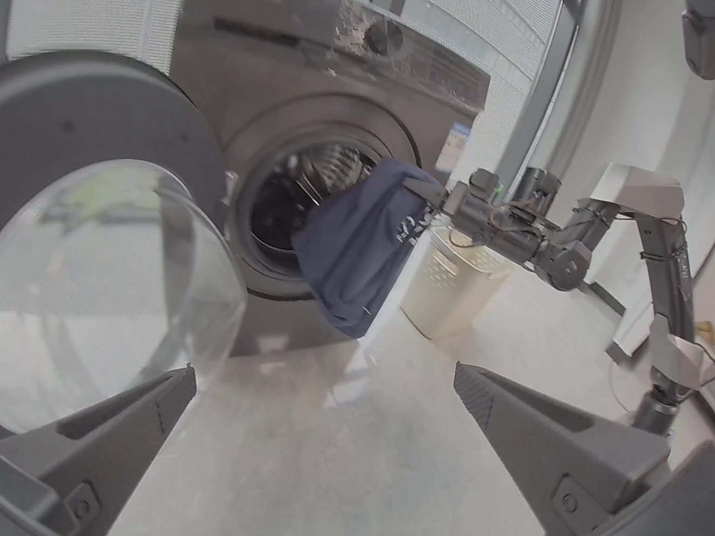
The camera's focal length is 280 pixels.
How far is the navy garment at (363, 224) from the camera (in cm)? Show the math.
True span ≈ 26.4 cm
Edge pixels: (318, 302), (400, 162)
Apparent span = √((400 − 318)² + (302 − 162)²) = 162 px
Depth = focal length × true span ÷ apparent span = 280 × 26.4 ÷ 162 = 45.6 cm
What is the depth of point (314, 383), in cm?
71.0
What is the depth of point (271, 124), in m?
0.412
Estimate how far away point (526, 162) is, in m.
1.804
